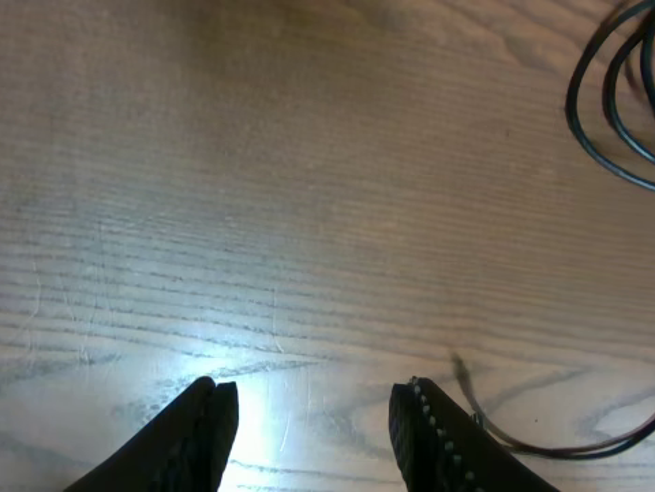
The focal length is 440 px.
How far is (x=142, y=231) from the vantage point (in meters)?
0.214

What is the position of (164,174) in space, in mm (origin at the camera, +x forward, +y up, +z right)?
(210, 34, -78)

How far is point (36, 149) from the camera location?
0.635 ft

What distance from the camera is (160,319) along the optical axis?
22.6 centimetres

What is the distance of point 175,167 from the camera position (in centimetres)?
21.1

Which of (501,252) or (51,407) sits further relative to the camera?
(501,252)

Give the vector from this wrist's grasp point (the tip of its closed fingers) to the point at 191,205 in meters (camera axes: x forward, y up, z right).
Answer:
(0.122, 0.054, -0.064)

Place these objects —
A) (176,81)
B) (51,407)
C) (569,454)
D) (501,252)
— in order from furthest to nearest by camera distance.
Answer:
1. (569,454)
2. (501,252)
3. (51,407)
4. (176,81)

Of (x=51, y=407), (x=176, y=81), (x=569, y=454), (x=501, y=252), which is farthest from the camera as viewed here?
(x=569, y=454)

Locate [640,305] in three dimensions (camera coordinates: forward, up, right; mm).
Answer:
(313, -41, 218)

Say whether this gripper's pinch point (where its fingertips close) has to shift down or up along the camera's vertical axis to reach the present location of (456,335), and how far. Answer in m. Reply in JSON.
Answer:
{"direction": "down", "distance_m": 0.022}

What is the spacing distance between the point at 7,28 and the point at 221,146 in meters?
0.099

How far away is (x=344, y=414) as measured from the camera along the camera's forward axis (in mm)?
270

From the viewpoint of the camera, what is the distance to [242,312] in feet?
0.778

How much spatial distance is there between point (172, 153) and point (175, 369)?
113mm

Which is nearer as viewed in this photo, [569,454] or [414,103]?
[414,103]

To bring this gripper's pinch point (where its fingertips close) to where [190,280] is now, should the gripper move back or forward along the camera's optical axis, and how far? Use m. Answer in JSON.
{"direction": "forward", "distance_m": 0.130}

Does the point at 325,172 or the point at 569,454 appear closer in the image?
the point at 325,172

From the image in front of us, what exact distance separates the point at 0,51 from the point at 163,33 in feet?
0.220

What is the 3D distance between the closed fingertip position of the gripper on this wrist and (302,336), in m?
0.156

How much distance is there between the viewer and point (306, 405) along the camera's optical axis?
0.261m

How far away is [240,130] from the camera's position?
0.215m

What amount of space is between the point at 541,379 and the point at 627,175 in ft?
0.470

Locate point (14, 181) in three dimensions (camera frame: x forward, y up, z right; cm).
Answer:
(19.4, 2.9, -14.1)

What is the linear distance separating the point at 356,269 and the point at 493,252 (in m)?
0.087

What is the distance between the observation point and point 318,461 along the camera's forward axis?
0.896ft

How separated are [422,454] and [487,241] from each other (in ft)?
0.668
